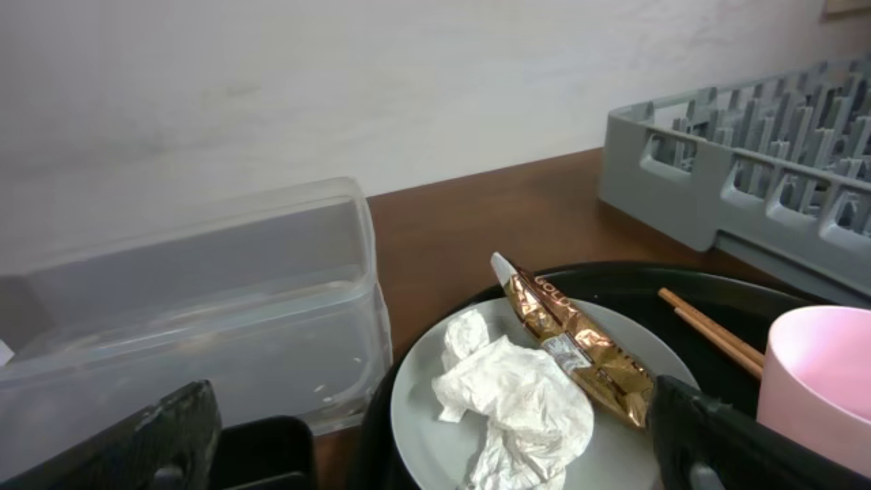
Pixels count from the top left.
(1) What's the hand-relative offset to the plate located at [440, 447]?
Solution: 0.3 cm to the right, 15.6 cm down, 11.7 cm forward
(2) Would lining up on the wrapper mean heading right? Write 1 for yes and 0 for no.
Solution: 1
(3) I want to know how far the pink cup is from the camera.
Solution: Approx. 17.6 cm
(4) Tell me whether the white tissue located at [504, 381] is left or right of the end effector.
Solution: Right
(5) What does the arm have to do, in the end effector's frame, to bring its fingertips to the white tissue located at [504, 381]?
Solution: 4.1 cm to the right, 11.8 cm down, 13.2 cm forward
